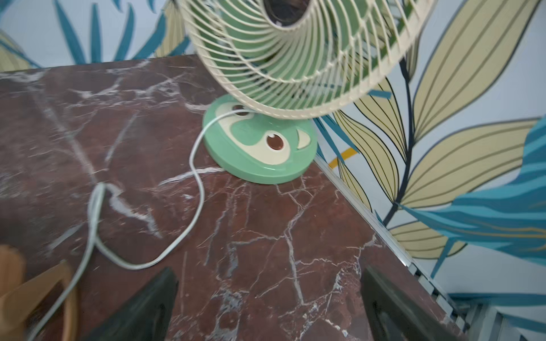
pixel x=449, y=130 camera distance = 243 mm
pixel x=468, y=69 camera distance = 210 mm
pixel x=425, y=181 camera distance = 288 mm
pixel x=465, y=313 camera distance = 284 mm
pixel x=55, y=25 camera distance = 358 mm
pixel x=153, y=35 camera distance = 455 mm
